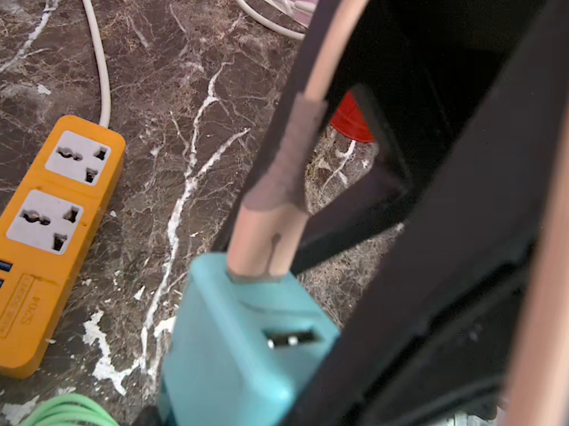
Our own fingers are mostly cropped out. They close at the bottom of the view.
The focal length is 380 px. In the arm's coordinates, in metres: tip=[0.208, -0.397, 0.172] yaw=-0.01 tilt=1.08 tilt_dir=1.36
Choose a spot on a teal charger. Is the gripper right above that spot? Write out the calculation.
Teal charger: at (228, 398)
Where the gripper would land: (243, 422)
Error right in the image ≈ -0.014 m
Error up in the image ≈ 0.001 m
Image right, in the arm's axes = (cos(yaw), sin(yaw)) = (cos(-0.01), sin(-0.01)) = (1.000, -0.010)
Image up, in the arm's axes = (-sin(yaw), cos(yaw)) = (0.010, 1.000)
Move = error right × image right + error up × image up = -0.014 × (1.000, -0.010) + 0.001 × (0.010, 1.000) = (-0.014, 0.001) m
New position = tip + move = (0.208, -0.397) + (-0.014, 0.001) = (0.194, -0.396) m
Distance to move = √((-0.014)² + 0.001²) = 0.014 m
Lined up (within 0.02 m)? 0.014 < 0.02, so yes
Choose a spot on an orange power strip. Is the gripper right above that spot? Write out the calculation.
Orange power strip: at (29, 251)
Where the gripper would land: (243, 422)
Error right in the image ≈ -0.084 m
Error up in the image ≈ 0.093 m
Image right, in the arm's axes = (cos(yaw), sin(yaw)) = (cos(-0.01), sin(-0.01)) = (1.000, -0.010)
Image up, in the arm's axes = (-sin(yaw), cos(yaw)) = (0.010, 1.000)
Move = error right × image right + error up × image up = -0.084 × (1.000, -0.010) + 0.093 × (0.010, 1.000) = (-0.083, 0.094) m
New position = tip + move = (0.208, -0.397) + (-0.083, 0.094) = (0.125, -0.303) m
Distance to move = √((-0.083)² + 0.094²) = 0.125 m
Lined up (within 0.02 m)? 0.125 ≥ 0.02, so no
